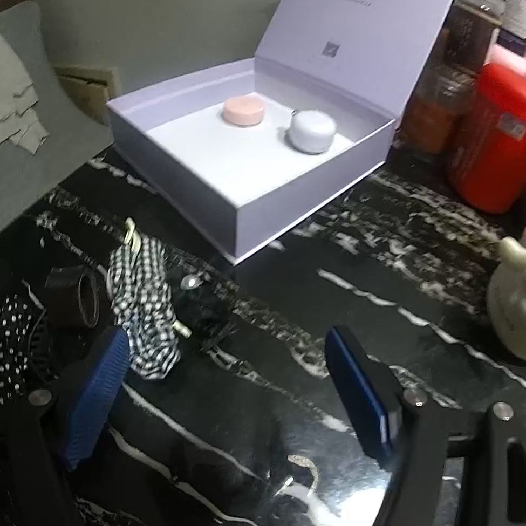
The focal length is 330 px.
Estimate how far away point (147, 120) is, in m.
0.37
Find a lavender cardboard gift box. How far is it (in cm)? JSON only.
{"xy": [284, 221], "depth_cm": 26.8}
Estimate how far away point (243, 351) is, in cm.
21.0
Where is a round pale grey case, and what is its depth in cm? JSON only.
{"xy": [312, 131], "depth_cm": 32.8}
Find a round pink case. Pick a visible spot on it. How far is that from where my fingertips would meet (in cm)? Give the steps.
Where the fingertips would meet: at (229, 332), depth ≈ 12.9 cm
Round pink case: at (243, 111), depth ≈ 37.2 cm
Forward = object depth - fingertip depth = 37.2 - 12.9 = 24.3 cm
Right of the fingertips ≈ 1.9 cm
Down from the fingertips ≈ -19.0 cm
Straight-line distance = √(forward² + right² + down²) = √(24.3² + 1.9² + (-19.0)²) = 30.9 cm
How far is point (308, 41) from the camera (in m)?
0.36
